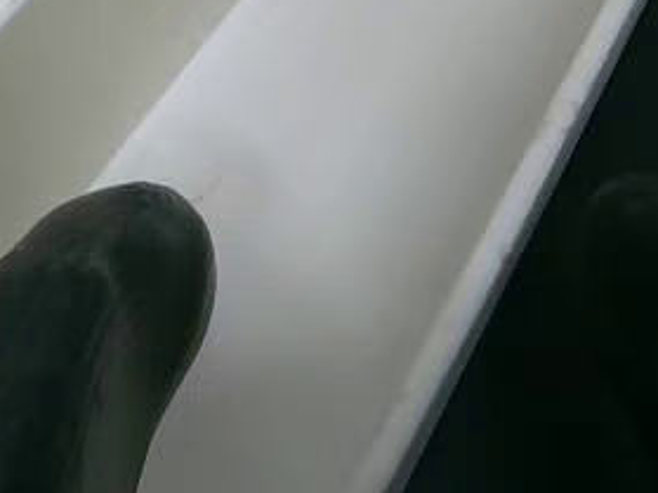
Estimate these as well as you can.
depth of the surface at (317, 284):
13.4 centimetres
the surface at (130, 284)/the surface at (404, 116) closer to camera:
The surface at (130, 284)
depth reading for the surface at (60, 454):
6.1 centimetres
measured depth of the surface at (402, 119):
15.2 centimetres
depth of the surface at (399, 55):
16.1 centimetres
